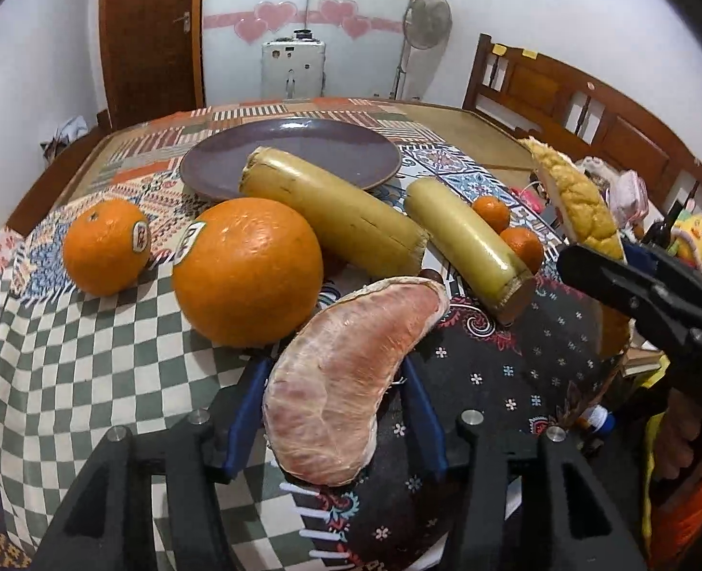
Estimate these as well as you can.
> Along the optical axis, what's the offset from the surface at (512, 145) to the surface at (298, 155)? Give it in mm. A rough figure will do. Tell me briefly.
Roughly -849 millimetres.
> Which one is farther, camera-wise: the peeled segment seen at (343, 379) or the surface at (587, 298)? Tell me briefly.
The surface at (587, 298) is the farther one.
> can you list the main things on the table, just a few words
oranges, peeled citrus segment, cut cane pieces, plate
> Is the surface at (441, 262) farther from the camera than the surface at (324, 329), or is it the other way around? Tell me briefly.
The surface at (441, 262).
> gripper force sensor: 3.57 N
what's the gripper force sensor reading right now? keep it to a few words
it reads 3.57 N
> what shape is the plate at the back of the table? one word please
round
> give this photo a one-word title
citrus
